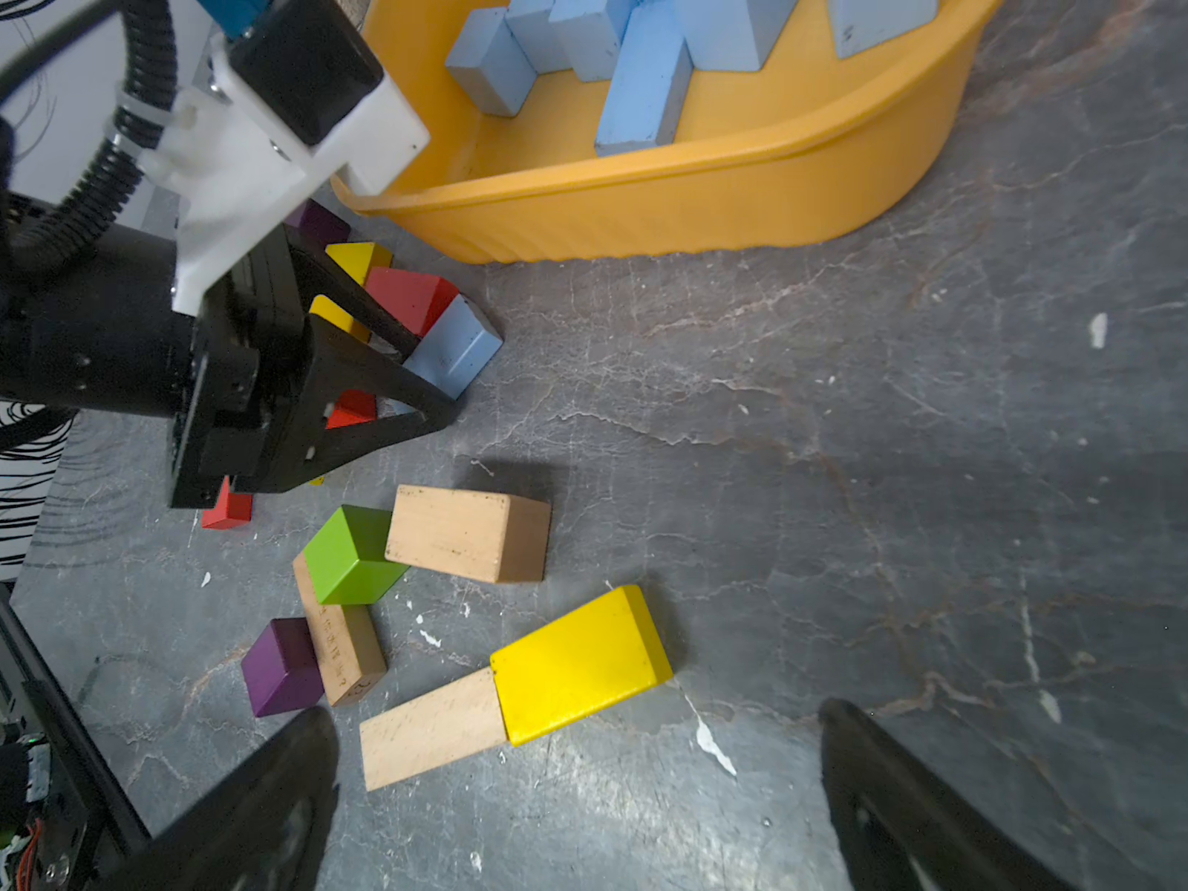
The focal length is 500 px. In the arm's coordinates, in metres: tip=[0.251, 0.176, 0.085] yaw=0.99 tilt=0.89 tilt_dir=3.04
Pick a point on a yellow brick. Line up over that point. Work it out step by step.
Yellow brick: at (576, 661)
Spot straight below the gripper: (700, 679)
Error right in the picture ≈ -0.037 m
Error up in the picture ≈ 0.004 m
Picture right, in the arm's axes = (cos(yaw), sin(yaw)) = (cos(0.99), sin(0.99)) = (0.549, 0.836)
Picture up, in the arm's axes = (-sin(yaw), cos(yaw)) = (-0.836, 0.549)
Move = error right * picture right + error up * picture up = -0.037 * (0.549, 0.836) + 0.004 * (-0.836, 0.549) = (-0.024, -0.029) m
Goal = tip + move = (0.251, 0.176) + (-0.024, -0.029) = (0.227, 0.147) m
Distance to move = sqrt((-0.024)^2 + (-0.029)^2) = 0.038 m
Lined up already (within 0.02 m)? 0.038 >= 0.02, so no
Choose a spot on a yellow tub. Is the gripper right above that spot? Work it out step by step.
Yellow tub: at (652, 180)
Spot straight below the gripper: (700, 679)
Error right in the picture ≈ 0.014 m (as if seen from straight overhead; perspective puts the point's pixel left of the landing spot)
Error up in the picture ≈ 0.125 m
Picture right, in the arm's axes = (cos(yaw), sin(yaw)) = (cos(0.99), sin(0.99)) = (0.549, 0.836)
Picture up, in the arm's axes = (-sin(yaw), cos(yaw)) = (-0.836, 0.549)
Move = error right * picture right + error up * picture up = 0.014 * (0.549, 0.836) + 0.125 * (-0.836, 0.549) = (-0.097, 0.080) m
Goal = tip + move = (0.251, 0.176) + (-0.097, 0.080) = (0.154, 0.256) m
Distance to move = sqrt((-0.097)^2 + 0.080^2) = 0.126 m
Lined up (within 0.02 m)? 0.126 >= 0.02, so no
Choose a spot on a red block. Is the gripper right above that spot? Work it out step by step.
Red block: at (410, 297)
Spot straight below the gripper: (700, 679)
Error right in the picture ≈ -0.133 m
Error up in the picture ≈ 0.160 m
Picture right, in the arm's axes = (cos(yaw), sin(yaw)) = (cos(0.99), sin(0.99)) = (0.549, 0.836)
Picture up, in the arm's axes = (-sin(yaw), cos(yaw)) = (-0.836, 0.549)
Move = error right * picture right + error up * picture up = -0.133 * (0.549, 0.836) + 0.160 * (-0.836, 0.549) = (-0.207, -0.023) m
Goal = tip + move = (0.251, 0.176) + (-0.207, -0.023) = (0.044, 0.153) m
Distance to move = sqrt((-0.207)^2 + (-0.023)^2) = 0.208 m
Lined up (within 0.02 m)? 0.208 >= 0.02, so no
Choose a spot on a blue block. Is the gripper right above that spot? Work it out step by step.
Blue block: at (459, 349)
Spot straight below the gripper: (700, 679)
Error right in the picture ≈ -0.099 m
Error up in the picture ≈ 0.125 m
Picture right, in the arm's axes = (cos(yaw), sin(yaw)) = (cos(0.99), sin(0.99)) = (0.549, 0.836)
Picture up, in the arm's axes = (-sin(yaw), cos(yaw)) = (-0.836, 0.549)
Move = error right * picture right + error up * picture up = -0.099 * (0.549, 0.836) + 0.125 * (-0.836, 0.549) = (-0.159, -0.014) m
Goal = tip + move = (0.251, 0.176) + (-0.159, -0.014) = (0.092, 0.162) m
Distance to move = sqrt((-0.159)^2 + (-0.014)^2) = 0.160 m
Lined up (within 0.02 m)? 0.160 >= 0.02, so no
